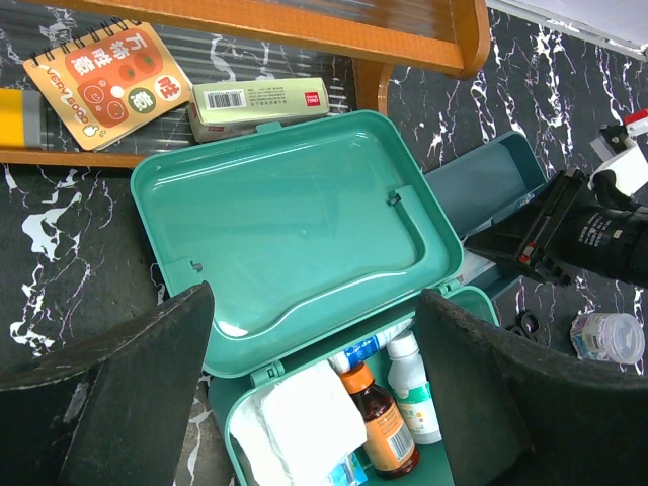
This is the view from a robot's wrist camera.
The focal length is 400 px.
The forward distance from the fingertips along the tool axis to the brown bottle seen at <380, 419> is 2.4 cm.
With the gripper as reference, the small carton seen at <258, 101> sits to the left.
For the fingertips to be even with the small carton seen at <258, 101>, the arm must advance 21.8 cm.
The side of the gripper that the notebook seen at <106, 71> is on is the left.
The lateral correction needed for the white bottle seen at <415, 389> is to the right.
In the photo, the brown bottle seen at <380, 419> is found to the right of the gripper.
The straight-line distance between the gripper tips and the white gauze pack seen at <305, 426> is 18.5 cm.
The range from the camera to the white bottle seen at <415, 389> is 35.9 cm.
